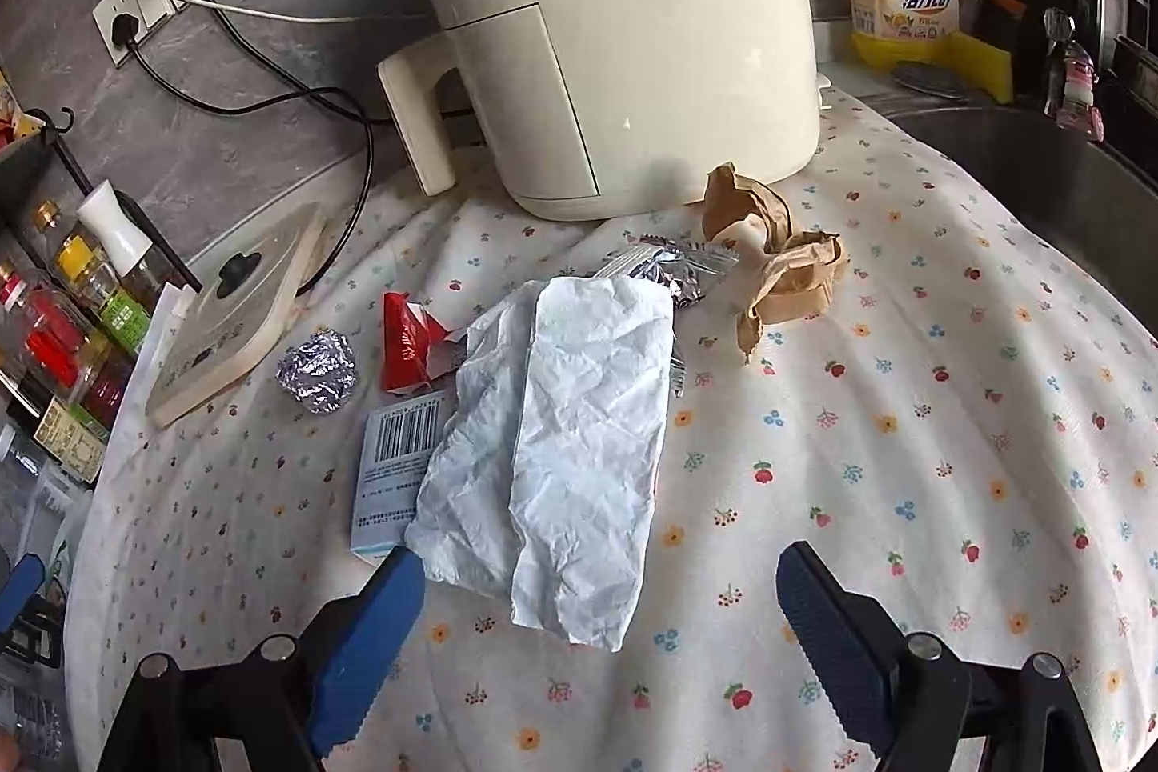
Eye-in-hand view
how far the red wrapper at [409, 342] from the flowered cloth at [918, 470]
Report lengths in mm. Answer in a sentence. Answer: The red wrapper at [409, 342] and the flowered cloth at [918, 470] sit about 212 mm from each other.
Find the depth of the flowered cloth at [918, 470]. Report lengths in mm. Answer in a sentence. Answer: The depth of the flowered cloth at [918, 470] is 144 mm.
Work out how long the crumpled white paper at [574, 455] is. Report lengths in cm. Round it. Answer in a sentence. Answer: The true length of the crumpled white paper at [574, 455], not its pixel size, is 11 cm.
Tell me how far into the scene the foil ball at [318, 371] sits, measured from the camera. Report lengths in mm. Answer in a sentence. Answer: The camera is separated from the foil ball at [318, 371] by 218 mm.
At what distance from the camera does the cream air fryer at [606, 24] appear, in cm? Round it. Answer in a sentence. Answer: The cream air fryer at [606, 24] appears at a camera distance of 17 cm.
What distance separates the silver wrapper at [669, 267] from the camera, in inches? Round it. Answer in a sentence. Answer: The distance from the camera to the silver wrapper at [669, 267] is 8 in.
